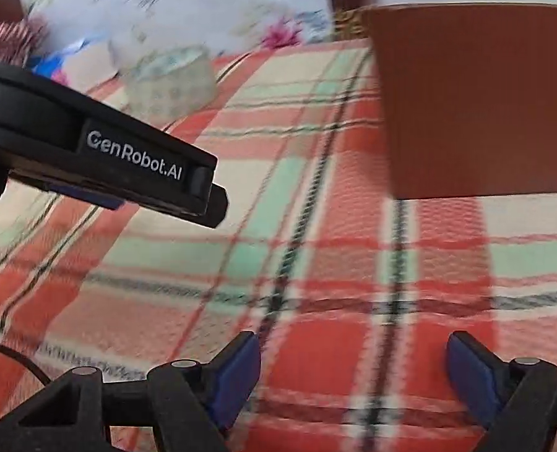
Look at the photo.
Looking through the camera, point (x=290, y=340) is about 17.2 centimeters away.
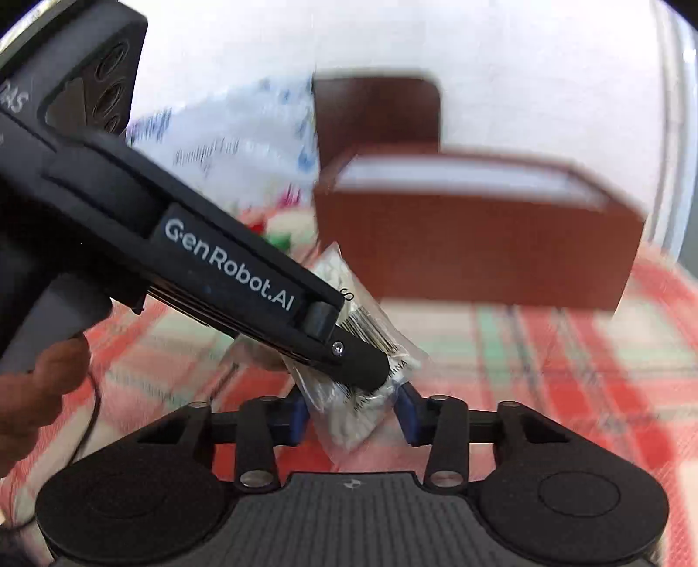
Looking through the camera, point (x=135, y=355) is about 22.0 centimeters away.
